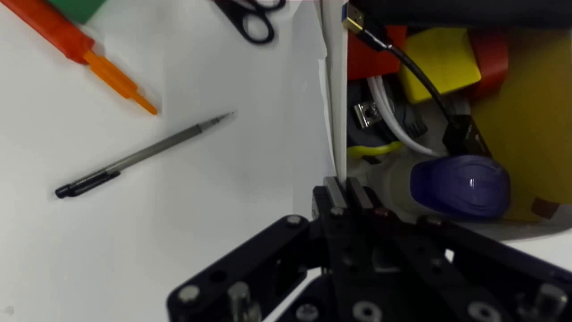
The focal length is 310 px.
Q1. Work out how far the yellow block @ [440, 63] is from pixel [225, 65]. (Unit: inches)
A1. 6.7 inches

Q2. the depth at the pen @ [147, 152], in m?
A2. 0.251 metres

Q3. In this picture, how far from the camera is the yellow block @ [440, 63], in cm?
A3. 23.1 centimetres

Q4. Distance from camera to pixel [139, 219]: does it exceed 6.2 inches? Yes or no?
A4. yes

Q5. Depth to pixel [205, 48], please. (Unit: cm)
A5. 25.1 centimetres

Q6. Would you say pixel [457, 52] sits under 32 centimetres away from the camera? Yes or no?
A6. yes

